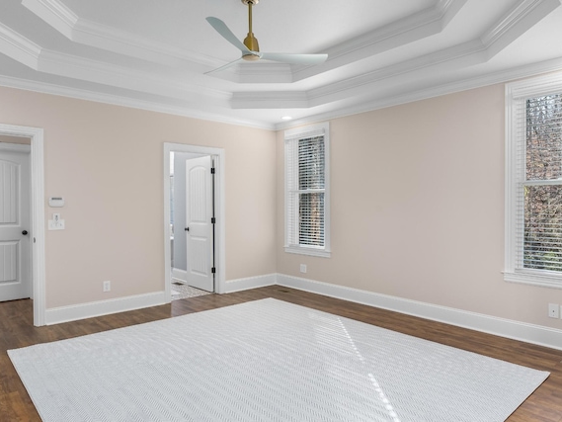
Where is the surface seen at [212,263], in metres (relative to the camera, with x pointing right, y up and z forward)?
(-1.01, -0.78, 5.86)

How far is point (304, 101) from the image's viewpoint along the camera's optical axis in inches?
203

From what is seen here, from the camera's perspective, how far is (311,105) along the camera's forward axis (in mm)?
5125

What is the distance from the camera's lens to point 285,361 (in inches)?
128

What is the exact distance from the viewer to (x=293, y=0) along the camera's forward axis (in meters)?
3.07

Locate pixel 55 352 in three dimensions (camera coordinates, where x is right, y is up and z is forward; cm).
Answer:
(-197, -123, 347)

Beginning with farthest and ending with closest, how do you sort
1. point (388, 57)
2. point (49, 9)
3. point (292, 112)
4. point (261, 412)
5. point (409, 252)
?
1. point (292, 112)
2. point (409, 252)
3. point (388, 57)
4. point (49, 9)
5. point (261, 412)

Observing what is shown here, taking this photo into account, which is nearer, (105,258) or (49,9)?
(49,9)

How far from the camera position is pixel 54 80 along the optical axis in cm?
408

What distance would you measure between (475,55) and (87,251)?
4.53 meters

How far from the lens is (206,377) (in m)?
2.97

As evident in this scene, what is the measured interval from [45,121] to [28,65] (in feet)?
2.45

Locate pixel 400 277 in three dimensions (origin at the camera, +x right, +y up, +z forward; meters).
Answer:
(1.44, -0.80, 4.69)

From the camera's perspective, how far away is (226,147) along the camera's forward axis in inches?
228

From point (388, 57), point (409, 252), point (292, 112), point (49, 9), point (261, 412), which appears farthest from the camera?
point (292, 112)

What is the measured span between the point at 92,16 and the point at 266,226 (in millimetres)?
3766

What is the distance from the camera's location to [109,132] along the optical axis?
4.69 m

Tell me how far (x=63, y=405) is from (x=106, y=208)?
257 cm

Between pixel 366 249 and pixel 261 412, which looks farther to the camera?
pixel 366 249

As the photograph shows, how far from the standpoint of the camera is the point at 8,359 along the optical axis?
334cm

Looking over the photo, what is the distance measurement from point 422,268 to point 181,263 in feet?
13.2

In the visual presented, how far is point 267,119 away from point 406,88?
223 centimetres

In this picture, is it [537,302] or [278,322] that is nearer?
[537,302]
